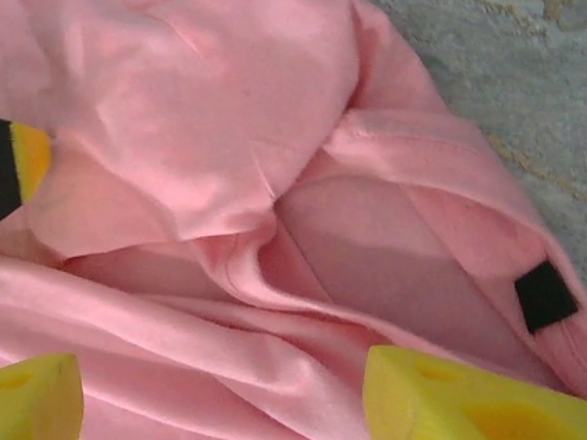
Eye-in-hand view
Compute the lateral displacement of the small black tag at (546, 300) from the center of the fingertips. 9.6 centimetres to the right
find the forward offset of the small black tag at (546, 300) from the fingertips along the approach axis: Approx. 5.7 centimetres
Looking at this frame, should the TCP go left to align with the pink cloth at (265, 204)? No
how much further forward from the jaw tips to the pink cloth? Approx. 9.7 centimetres
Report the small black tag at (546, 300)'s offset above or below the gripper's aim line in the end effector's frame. 3.0 centimetres down
